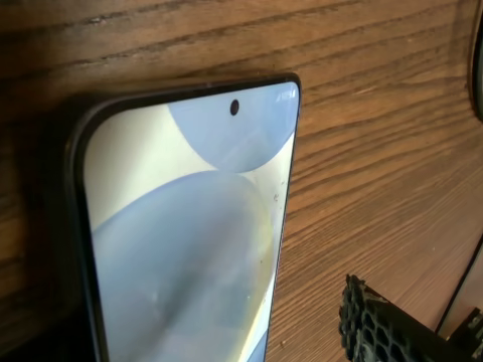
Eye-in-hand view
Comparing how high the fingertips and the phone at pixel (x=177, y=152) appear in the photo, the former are lower.
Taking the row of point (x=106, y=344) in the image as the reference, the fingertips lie above it.
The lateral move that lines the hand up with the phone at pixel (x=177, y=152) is 1.3 cm to the left.
